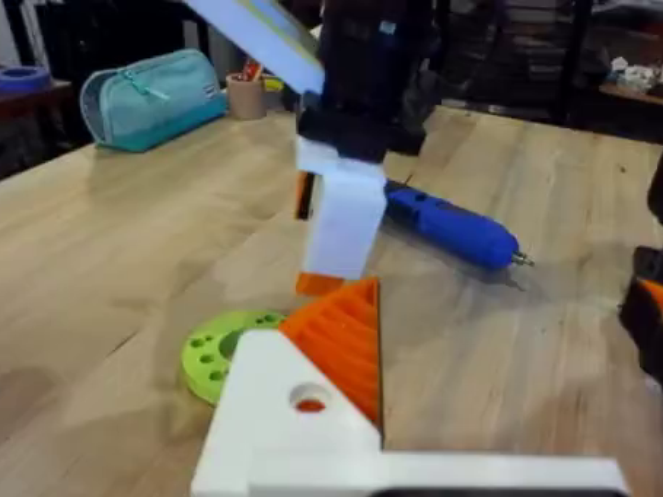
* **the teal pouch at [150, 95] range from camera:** 71.6 cm.
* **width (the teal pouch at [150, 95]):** 11.1 cm.
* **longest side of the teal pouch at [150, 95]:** 20.6 cm.
